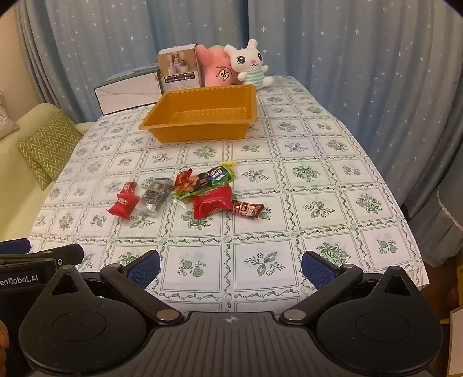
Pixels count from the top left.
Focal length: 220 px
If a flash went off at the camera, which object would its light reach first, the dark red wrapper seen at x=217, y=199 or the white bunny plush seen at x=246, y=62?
The dark red wrapper
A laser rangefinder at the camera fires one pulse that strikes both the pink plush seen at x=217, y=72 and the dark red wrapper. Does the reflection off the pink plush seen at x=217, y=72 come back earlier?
No
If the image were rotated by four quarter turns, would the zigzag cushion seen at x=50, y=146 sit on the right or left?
Left
